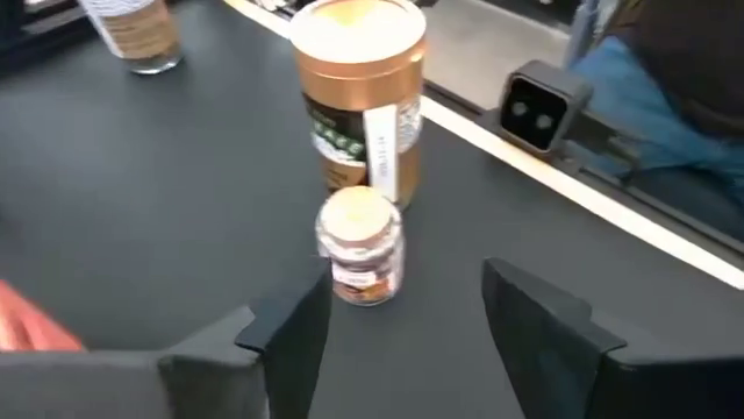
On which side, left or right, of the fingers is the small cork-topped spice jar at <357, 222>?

Left.

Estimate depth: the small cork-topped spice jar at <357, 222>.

About 163 mm.

